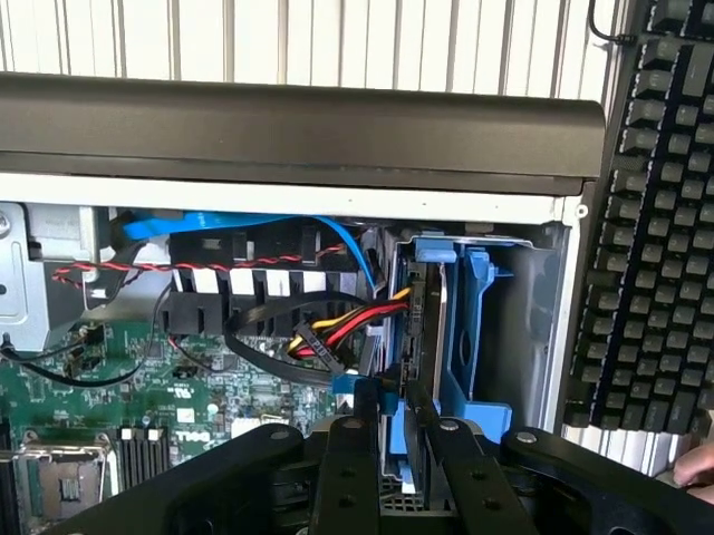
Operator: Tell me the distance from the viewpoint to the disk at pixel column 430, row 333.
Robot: roughly 0.197 m
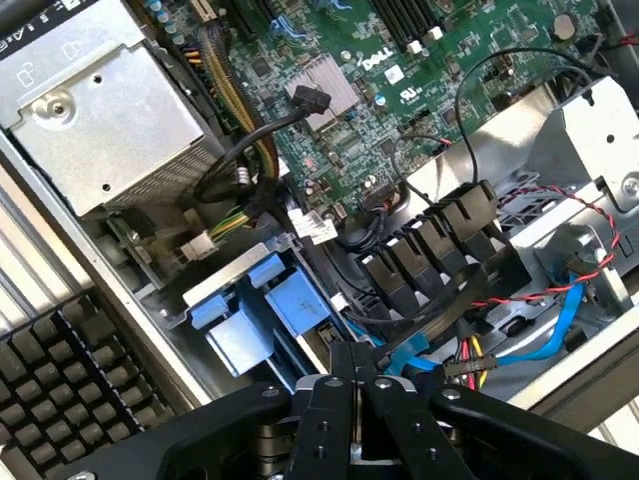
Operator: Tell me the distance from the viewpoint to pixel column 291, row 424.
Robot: roughly 0.099 m
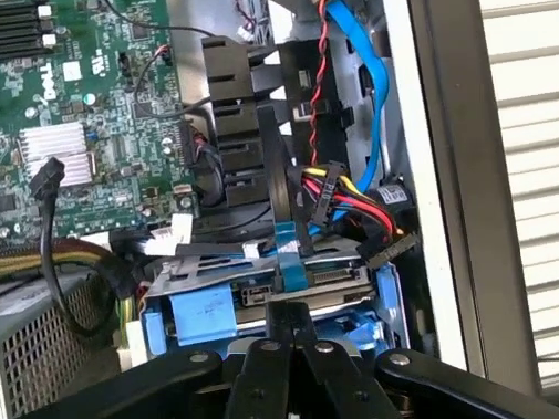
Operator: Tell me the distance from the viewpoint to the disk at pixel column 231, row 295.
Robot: roughly 0.195 m
